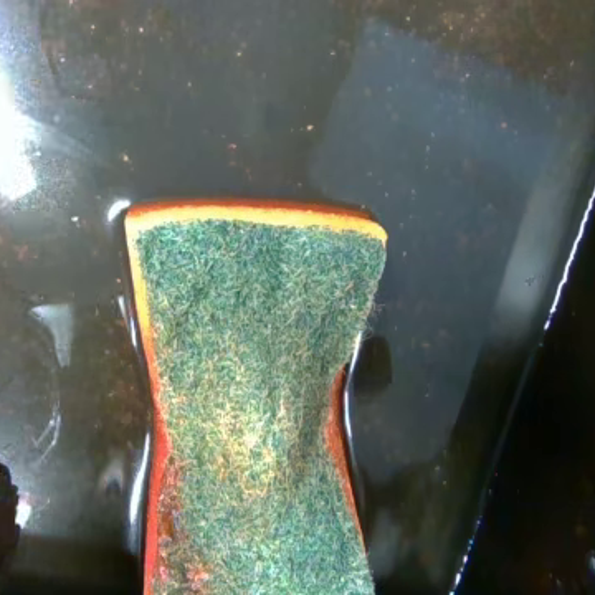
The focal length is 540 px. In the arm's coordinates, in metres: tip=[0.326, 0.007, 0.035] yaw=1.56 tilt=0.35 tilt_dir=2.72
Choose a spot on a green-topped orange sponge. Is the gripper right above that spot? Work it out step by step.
Green-topped orange sponge: at (255, 380)
Going straight down, the gripper lands at: (262, 437)
Gap right in the image ≈ -0.001 m
Gap up in the image ≈ 0.012 m
Image right, in the arm's axes = (cos(yaw), sin(yaw)) = (cos(1.56), sin(1.56)) = (0.011, 1.000)
Image up, in the arm's axes = (-sin(yaw), cos(yaw)) = (-1.000, 0.011)
Move = gap right · image right + gap up · image up = -0.001 · (0.011, 1.000) + 0.012 · (-1.000, 0.011) = (-0.012, -0.001) m
New position = tip + move = (0.326, 0.007) + (-0.012, -0.001) = (0.314, 0.006) m
Length of the move = √((-0.012)² + (-0.001)²) = 0.012 m
Lined up (within 0.02 m)? 0.012 < 0.02, so yes
